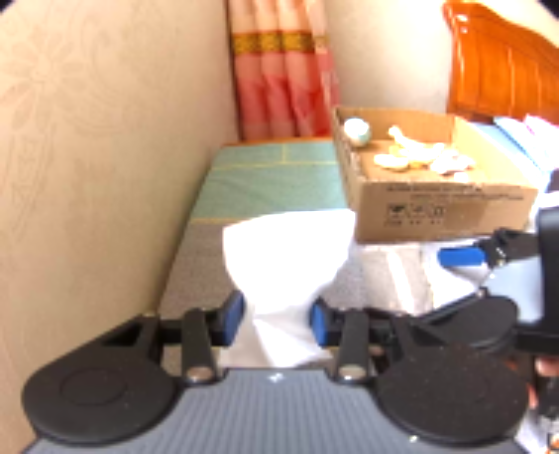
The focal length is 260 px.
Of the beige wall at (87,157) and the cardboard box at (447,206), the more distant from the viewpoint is the cardboard box.
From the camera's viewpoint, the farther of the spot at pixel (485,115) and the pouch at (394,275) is the spot at pixel (485,115).
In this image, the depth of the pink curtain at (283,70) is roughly 0.635 meters.
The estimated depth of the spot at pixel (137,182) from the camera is 0.228 meters.
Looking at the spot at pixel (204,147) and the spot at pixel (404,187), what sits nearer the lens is the spot at pixel (404,187).
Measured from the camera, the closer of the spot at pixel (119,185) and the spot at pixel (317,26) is the spot at pixel (119,185).
